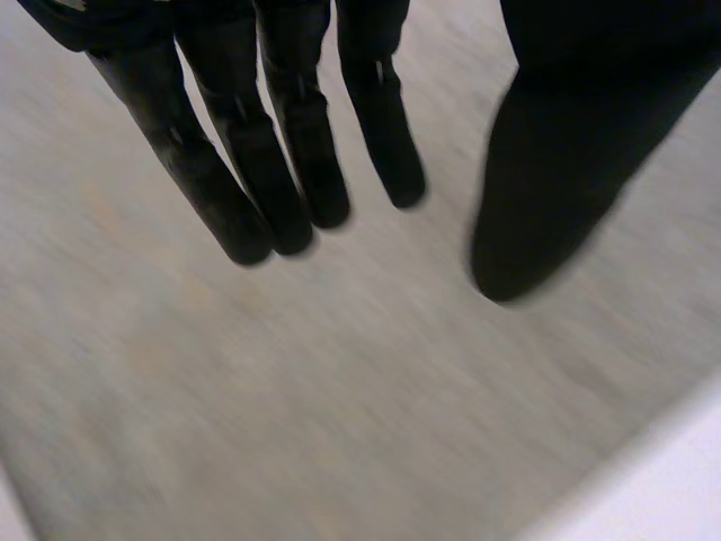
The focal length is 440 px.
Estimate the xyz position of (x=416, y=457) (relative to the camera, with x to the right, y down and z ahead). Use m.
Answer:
(0.062, 0.206, 0.496)

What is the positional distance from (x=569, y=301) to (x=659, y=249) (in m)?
0.146

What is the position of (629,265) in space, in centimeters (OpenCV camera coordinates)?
(34.1, -1.1, 56.0)

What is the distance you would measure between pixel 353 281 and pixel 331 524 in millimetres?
270

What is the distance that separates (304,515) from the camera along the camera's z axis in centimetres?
47.7

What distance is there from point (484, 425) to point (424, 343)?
0.116 m

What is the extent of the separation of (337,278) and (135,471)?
303 millimetres

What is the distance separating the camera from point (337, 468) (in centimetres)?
48.8

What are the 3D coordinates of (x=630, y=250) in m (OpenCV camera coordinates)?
(0.346, -0.030, 0.566)

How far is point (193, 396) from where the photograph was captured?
1.608ft

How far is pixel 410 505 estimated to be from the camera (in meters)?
0.487

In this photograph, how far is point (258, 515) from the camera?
473 mm

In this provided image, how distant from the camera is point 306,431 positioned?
1.617 feet

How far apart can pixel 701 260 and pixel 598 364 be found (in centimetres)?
20.0

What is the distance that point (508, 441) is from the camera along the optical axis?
50.6 cm

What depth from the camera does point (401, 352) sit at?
0.516 meters

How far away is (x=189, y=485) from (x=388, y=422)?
0.225m

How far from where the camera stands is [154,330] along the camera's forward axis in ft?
1.650
